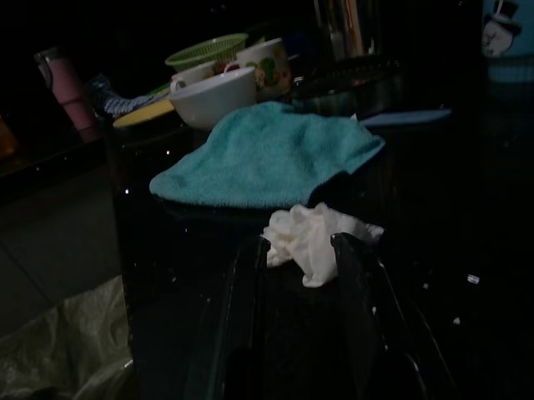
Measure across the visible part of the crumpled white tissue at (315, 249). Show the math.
Real size ≈ 3.8 cm
Endpoints: (302, 281), (332, 209)
Apparent size = √((332 - 302)² + (281 - 209)²) = 78 px
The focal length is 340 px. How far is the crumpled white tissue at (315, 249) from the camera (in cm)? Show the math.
Depth = focal length × real size / apparent size = 340 × 3.8 / 78 = 16.6 cm
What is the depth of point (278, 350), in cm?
13.5
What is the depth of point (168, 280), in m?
0.20
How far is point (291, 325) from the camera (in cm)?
14.3
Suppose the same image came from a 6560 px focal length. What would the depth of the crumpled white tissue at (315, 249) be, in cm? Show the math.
Depth = focal length × real size / apparent size = 6560 × 3.8 / 78 = 319.6 cm
